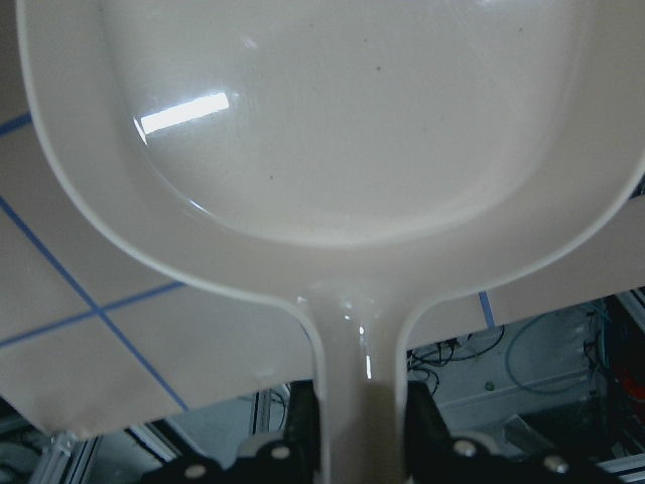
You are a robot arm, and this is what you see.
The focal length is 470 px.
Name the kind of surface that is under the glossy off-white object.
A pale surface with blue lines
Where along the depth axis is the surface at 548,380, counting from the camera?
About 183.0 centimetres.
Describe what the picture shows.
A robot gripper holds a glossy off-white, wide, rounded object by its narrow handle above a pale surface marked with blue lines, with cables and metal framing visible near the bottom.
Checking: how far is the point at 333,132 from my camera right now?
About 20.8 centimetres.
The surface at 24,220 and the surface at 246,125: which of them is farther from the lens?
The surface at 24,220.
